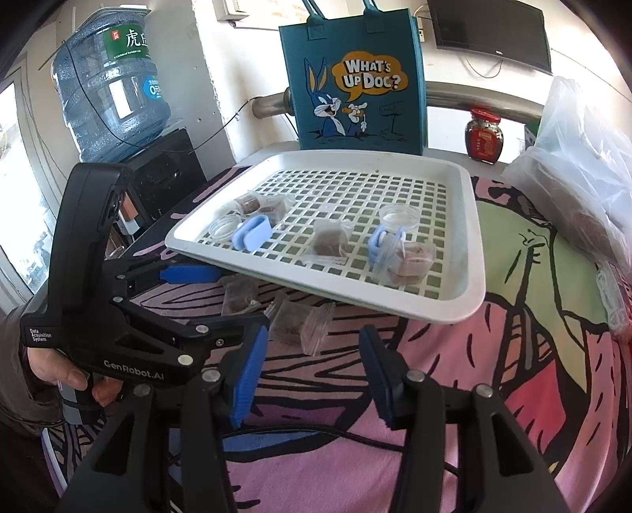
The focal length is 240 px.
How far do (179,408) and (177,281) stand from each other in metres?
0.154

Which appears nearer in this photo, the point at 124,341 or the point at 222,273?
the point at 124,341

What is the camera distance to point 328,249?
0.673 feet

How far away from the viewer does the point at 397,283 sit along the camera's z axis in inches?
6.55

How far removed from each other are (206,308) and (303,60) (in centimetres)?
46.0

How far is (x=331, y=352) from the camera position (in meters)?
0.157

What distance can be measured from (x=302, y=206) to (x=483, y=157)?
0.372 m

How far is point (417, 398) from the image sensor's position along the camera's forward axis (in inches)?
2.59

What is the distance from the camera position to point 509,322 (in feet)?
0.449

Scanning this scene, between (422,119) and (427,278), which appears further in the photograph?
(422,119)

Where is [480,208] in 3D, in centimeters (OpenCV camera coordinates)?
(20.6, -7.1, 24.1)

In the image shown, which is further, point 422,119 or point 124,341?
point 422,119

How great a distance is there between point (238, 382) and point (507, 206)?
0.346 m

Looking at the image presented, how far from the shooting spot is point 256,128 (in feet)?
1.852

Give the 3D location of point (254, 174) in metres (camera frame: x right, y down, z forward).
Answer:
(-0.091, -0.144, 0.351)

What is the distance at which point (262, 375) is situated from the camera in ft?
0.497

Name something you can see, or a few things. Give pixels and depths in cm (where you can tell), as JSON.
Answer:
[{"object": "red-lidded jar", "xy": [484, 136], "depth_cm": 31.4}, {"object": "blue cartoon tote bag", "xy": [355, 87], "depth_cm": 35.1}, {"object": "white perforated tray", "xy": [395, 308], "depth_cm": 13.3}, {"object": "water jug", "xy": [110, 82]}]

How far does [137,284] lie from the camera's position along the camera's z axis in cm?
15.0
